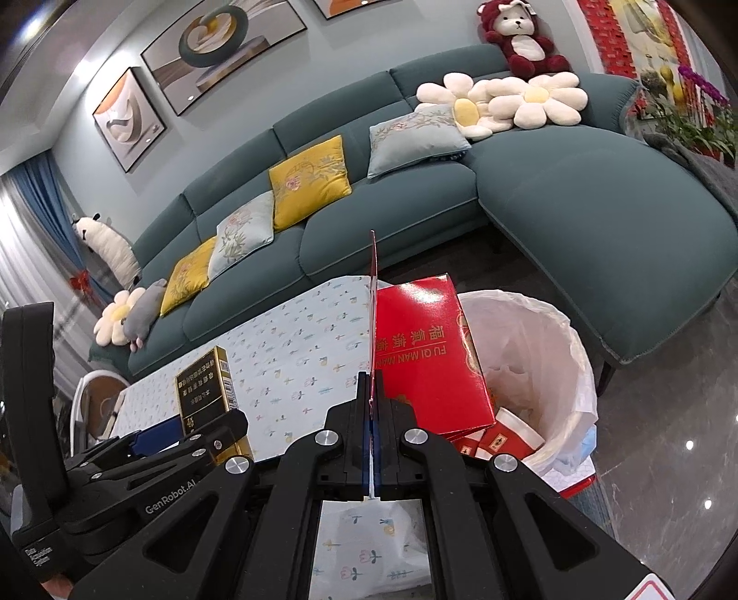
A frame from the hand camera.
1. Tell me how far it is between point (407, 279) and point (394, 165). Use cm.
48.5
2. If I'm looking through this camera, how far away is point (407, 279) (cm)?
123.6
3. For this image, determine the depth of point (157, 137). Use cm.
120.7
4. the depth at point (394, 165) (cm)?
101.9
5. How far off is point (228, 210) from whoever took this picture (cm)?
140.7
6. Which is nearer to us in this shot, point (270, 476) or point (459, 413)?
point (270, 476)
7. How far away does point (228, 420) sit from the point where this was shot (cm)?
14.4
